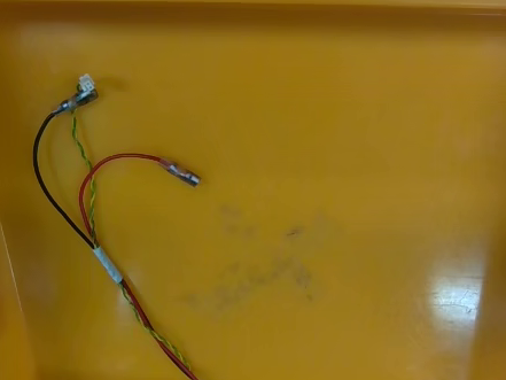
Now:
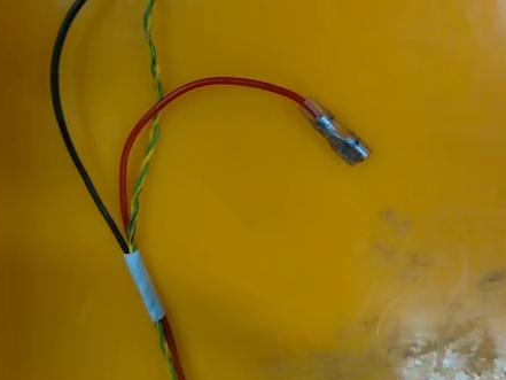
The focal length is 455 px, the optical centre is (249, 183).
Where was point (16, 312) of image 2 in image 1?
[44, 290]
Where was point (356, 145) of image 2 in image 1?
[191, 177]
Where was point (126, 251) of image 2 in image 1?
[93, 248]
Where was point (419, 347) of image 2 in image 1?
[267, 276]
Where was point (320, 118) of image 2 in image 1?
[170, 166]
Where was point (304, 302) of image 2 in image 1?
[195, 261]
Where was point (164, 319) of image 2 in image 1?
[123, 281]
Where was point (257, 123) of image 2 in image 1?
[143, 173]
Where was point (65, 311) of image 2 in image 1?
[70, 285]
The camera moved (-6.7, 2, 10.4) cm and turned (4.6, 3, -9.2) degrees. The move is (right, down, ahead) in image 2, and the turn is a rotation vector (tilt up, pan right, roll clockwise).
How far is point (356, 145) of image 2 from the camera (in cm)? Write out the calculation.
Match in image 1: (191, 177)
Lens distortion: small
Without the rotation = (191, 177) rotated by (-4.6, -3, 9.2) degrees = (165, 202)
Shift in x = 165 - 356 = -191 px
Pixels from centre = 165 - 249 = -84 px
Depth = (focal length * move right - pixels from centre * move ahead) / shift = (455 * (-6.7) - (-84) * 10.4) / (-191) = (-3048.5 - (-873.6)) / (-191) = -2174.9 / (-191) = 11.4 cm
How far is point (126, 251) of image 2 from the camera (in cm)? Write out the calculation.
Match in image 1: (93, 248)
Lens distortion: small
Without the rotation = (93, 248) rotated by (-4.6, -3, 9.2) degrees = (52, 259)
Shift in x = 52 - 126 = -74 px
Pixels from centre = 52 - 249 = -197 px
Depth = (focal length * move right - pixels from centre * move ahead) / shift = (455 * (-6.7) - (-197) * 10.4) / (-74) = (-3048.5 - (-2048.8)) / (-74) = -999.7 / (-74) = 13.5 cm
